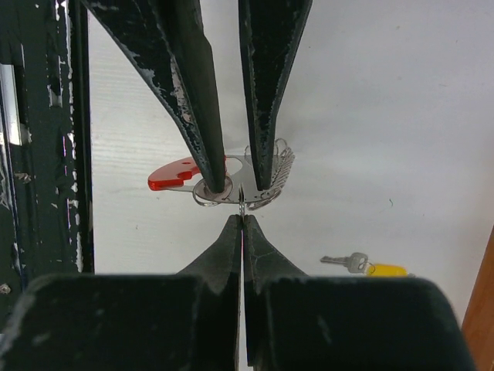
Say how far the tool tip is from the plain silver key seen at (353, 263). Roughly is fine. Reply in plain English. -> The straight-line distance between the gripper tips and the plain silver key seen at (353, 263) is 23 centimetres.
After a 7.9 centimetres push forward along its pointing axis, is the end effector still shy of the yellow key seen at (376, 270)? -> no
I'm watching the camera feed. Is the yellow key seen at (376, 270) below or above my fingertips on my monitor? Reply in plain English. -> The yellow key seen at (376, 270) appears below the fingertips in the photo.
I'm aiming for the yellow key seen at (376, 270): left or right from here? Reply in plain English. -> Relative to the gripper, the yellow key seen at (376, 270) is on the right.
